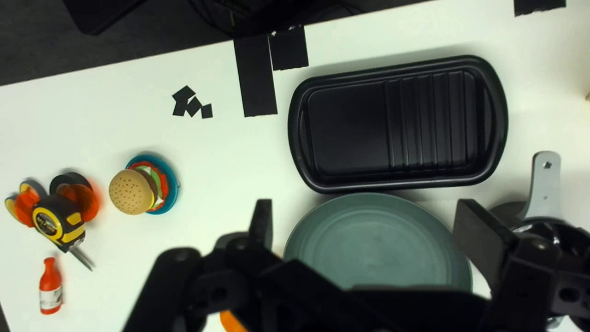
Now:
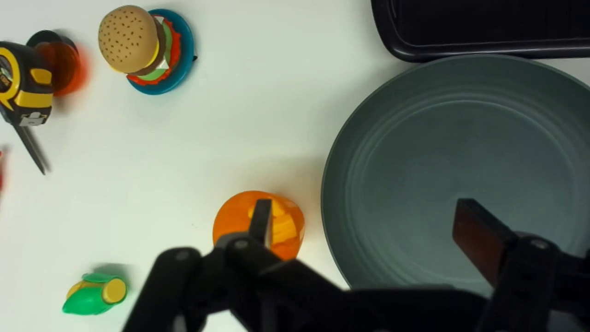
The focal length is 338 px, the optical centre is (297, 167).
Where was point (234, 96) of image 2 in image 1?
[214, 211]
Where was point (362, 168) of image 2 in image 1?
[307, 257]
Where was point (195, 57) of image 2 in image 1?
[179, 186]
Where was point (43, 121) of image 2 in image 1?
[82, 241]
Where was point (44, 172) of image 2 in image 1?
[91, 269]
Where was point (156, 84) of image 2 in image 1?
[157, 209]
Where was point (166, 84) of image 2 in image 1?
[163, 208]
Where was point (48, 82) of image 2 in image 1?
[79, 220]
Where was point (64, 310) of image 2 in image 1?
out of view
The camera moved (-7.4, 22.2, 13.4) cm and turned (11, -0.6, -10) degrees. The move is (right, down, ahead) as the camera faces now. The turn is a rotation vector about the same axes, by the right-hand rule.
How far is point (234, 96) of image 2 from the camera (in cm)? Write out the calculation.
Same point in image 1: (214, 211)
Lens distortion: small
With the camera's turn undone = (214, 211) rotated by (-11, 0.6, 10) degrees = (202, 263)
Shift in y = 263 - 96 = 167 px
Pixels from centre = 263 - 167 = 96 px
Depth = (focal length * move down - pixels from centre * move ahead) / shift = (338 * 22.2 - 96 * 13.4) / 167 = (7503.6 - 1286.4) / 167 = 6217.2 / 167 = 37.2 cm
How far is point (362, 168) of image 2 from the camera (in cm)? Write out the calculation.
Same point in image 1: (307, 257)
Lens distortion: small
With the camera's turn undone = (307, 257) rotated by (-11, 0.6, 10) degrees = (289, 332)
Shift in y = 332 - 168 = 164 px
Pixels from centre = 332 - 167 = 165 px
Depth = (focal length * move down - pixels from centre * move ahead) / shift = (338 * 22.2 - 165 * 13.4) / 164 = (7503.6 - 2211) / 164 = 5292.6 / 164 = 32.3 cm
